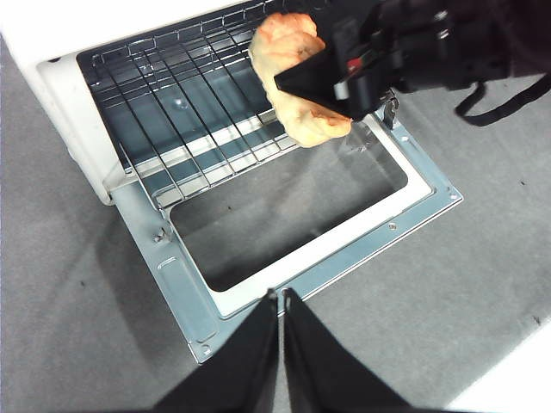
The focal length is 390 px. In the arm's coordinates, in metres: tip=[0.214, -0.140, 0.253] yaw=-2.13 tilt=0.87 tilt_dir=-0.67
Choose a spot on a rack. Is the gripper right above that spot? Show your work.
Rack: pixel (182, 103)
Where the gripper would land: (249, 368)
Error right in the image ≈ -0.080 m
Error up in the image ≈ 0.246 m
Image right, in the arm's axes = (cos(yaw), sin(yaw)) = (cos(-2.13), sin(-2.13)) = (-0.531, -0.848)
Image up, in the arm's axes = (-sin(yaw), cos(yaw)) = (0.848, -0.531)
Move = error right × image right + error up × image up = -0.080 × (-0.531, -0.848) + 0.246 × (0.848, -0.531) = (0.251, -0.063) m
Goal = tip + move = (0.214, -0.140) + (0.251, -0.063) = (0.465, -0.203) m
Distance to move = √(0.251² + (-0.063)²) = 0.259 m
Lined up (within 0.02 m)? 0.259 ≥ 0.02, so no
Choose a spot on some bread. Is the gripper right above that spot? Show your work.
Bread: pixel (288, 64)
Where the gripper would land: (249, 368)
Error right in the image ≈ 0.017 m
Error up in the image ≈ 0.211 m
Image right, in the arm's axes = (cos(yaw), sin(yaw)) = (cos(-2.13), sin(-2.13)) = (-0.531, -0.848)
Image up, in the arm's axes = (-sin(yaw), cos(yaw)) = (0.848, -0.531)
Move = error right × image right + error up × image up = 0.017 × (-0.531, -0.848) + 0.211 × (0.848, -0.531) = (0.170, -0.126) m
Goal = tip + move = (0.214, -0.140) + (0.170, -0.126) = (0.384, -0.266) m
Distance to move = √(0.170² + (-0.126)²) = 0.212 m
Lined up (within 0.02 m)? 0.212 ≥ 0.02, so no
